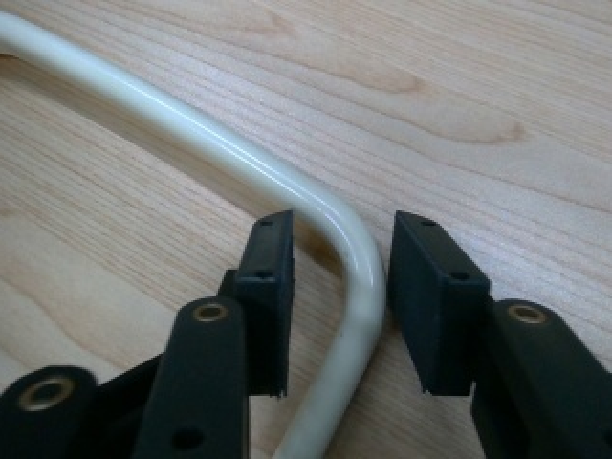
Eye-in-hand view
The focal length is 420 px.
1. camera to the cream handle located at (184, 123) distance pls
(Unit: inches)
The depth is 4.6 inches.
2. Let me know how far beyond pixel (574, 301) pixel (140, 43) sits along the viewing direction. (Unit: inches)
Pixel (140, 43) is farther by 1.0 inches.
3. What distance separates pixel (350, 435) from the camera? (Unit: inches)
4.0 inches, roughly.
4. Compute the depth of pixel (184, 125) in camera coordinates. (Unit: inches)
4.6 inches from the camera.
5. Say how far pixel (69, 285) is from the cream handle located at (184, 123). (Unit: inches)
I'd say 2.2 inches.
